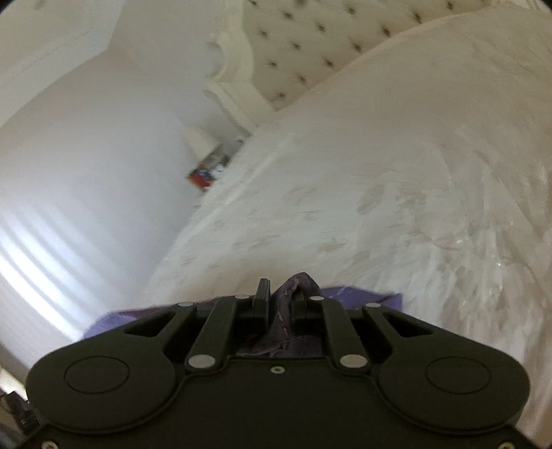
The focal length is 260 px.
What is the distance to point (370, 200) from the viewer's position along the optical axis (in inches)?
14.63

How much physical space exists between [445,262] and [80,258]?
1679 mm

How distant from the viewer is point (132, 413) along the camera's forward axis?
3.6 centimetres

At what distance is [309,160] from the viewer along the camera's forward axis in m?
0.627

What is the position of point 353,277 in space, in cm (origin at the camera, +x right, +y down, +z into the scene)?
(9.0, 5.7, 30.2)

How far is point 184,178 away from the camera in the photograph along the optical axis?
1.699 meters

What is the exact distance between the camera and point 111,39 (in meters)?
1.235

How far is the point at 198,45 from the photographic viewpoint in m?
1.128

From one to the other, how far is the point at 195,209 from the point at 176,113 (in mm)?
740

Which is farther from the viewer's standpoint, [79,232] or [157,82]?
[157,82]

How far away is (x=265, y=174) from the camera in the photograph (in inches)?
31.11

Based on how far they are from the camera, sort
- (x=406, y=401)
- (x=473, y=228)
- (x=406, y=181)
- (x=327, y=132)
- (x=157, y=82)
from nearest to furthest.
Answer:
(x=406, y=401), (x=473, y=228), (x=406, y=181), (x=327, y=132), (x=157, y=82)

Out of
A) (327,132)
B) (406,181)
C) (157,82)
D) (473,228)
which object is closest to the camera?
(473,228)

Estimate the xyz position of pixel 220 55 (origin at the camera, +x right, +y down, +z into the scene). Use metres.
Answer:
(-0.322, -0.954, 1.144)

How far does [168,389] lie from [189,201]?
1782 millimetres

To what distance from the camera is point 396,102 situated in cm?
48.7

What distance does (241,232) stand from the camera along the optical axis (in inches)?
23.82

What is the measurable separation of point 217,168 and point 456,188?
1526 millimetres

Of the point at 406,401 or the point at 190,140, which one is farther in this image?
the point at 190,140

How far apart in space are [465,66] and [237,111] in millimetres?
1252

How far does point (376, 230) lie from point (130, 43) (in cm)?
199.8

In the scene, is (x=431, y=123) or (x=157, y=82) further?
(x=157, y=82)

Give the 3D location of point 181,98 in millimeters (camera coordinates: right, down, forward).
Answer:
(-679, -909, 1523)
